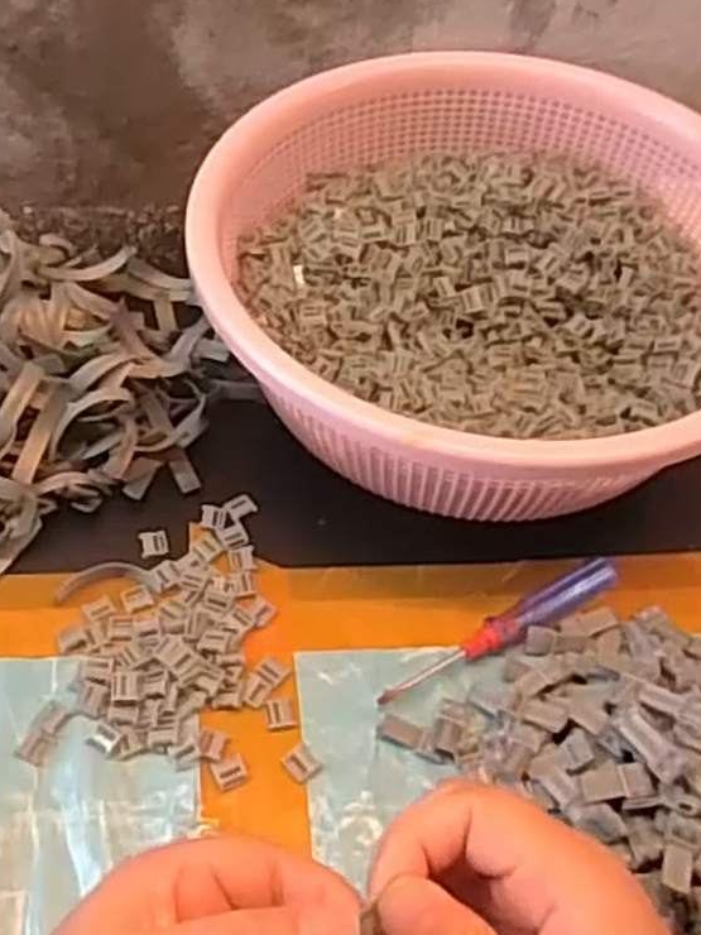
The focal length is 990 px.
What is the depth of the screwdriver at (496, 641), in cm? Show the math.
Edges: (379, 703), (615, 566)
Actual span parallel to the image plane ~ 11.6 cm
Span in the image = sqrt((615 - 379)**2 + (703 - 566)**2) = 273 px
Depth = focal length * actual span / span in the image = 990 * 11.6 / 273 = 42.1 cm
